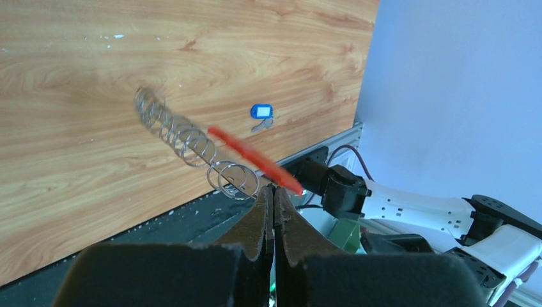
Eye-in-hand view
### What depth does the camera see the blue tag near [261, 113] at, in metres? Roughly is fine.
I'd estimate 0.43 m.

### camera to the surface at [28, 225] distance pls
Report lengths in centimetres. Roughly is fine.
The depth is 25 cm.

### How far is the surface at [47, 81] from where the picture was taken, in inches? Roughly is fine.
Somewhere near 9 in.

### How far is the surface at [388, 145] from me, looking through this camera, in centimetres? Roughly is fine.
Close to 78 cm.

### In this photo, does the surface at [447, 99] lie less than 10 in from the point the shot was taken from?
no

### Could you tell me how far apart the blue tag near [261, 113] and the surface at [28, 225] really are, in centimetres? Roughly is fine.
30 cm

